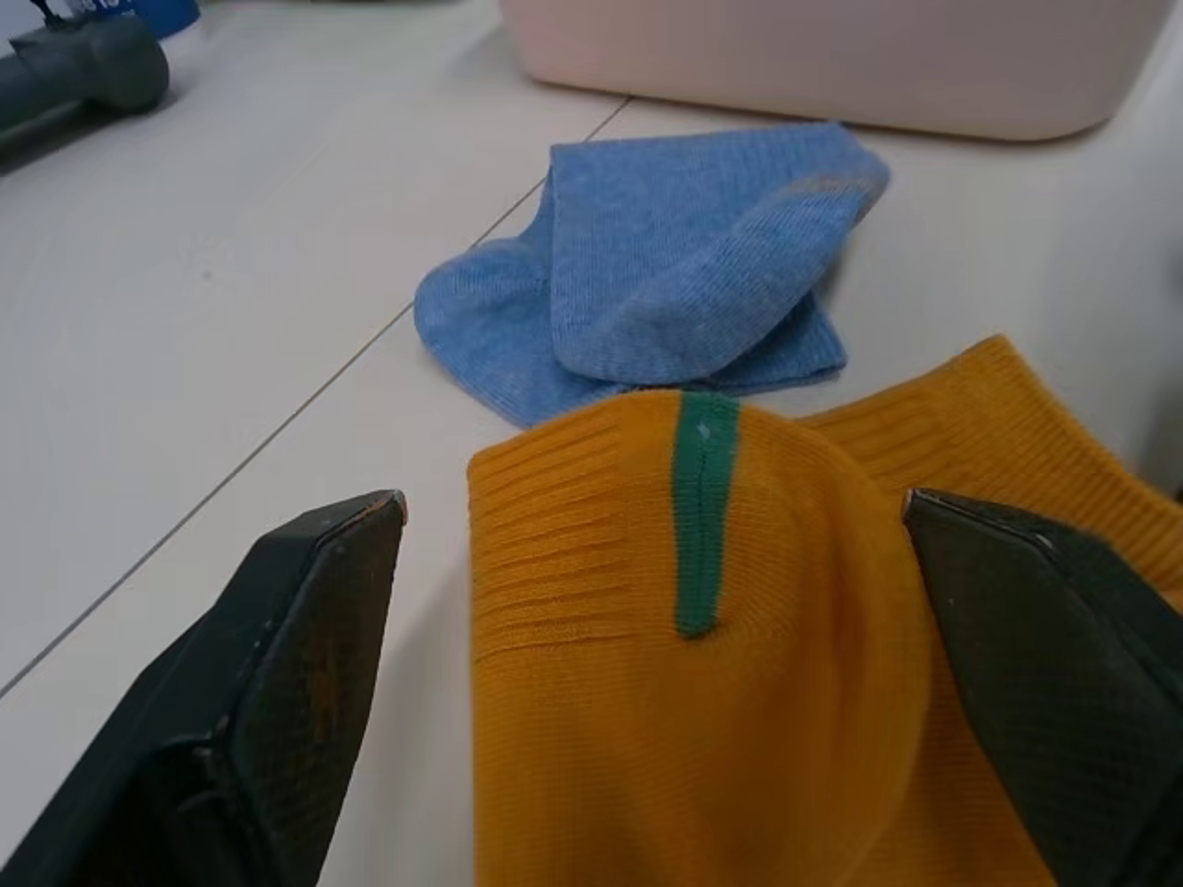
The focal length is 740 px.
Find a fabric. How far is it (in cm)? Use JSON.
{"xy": [675, 313], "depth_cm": 15.4}
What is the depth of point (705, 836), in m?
0.097
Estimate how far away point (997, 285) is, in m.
0.173
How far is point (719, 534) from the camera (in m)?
0.111
